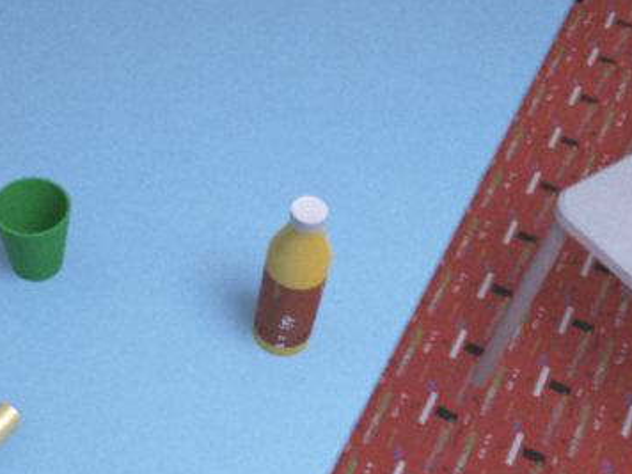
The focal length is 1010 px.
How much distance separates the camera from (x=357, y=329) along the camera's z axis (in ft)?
3.280

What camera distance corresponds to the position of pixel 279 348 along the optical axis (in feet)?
3.130

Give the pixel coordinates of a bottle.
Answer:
(293,281)

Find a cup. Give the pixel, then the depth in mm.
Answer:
(32,215), 978 mm

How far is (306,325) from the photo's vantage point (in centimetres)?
93.5

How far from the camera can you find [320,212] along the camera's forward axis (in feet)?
2.783

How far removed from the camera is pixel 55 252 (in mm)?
948

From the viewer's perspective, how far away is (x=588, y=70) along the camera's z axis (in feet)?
7.998
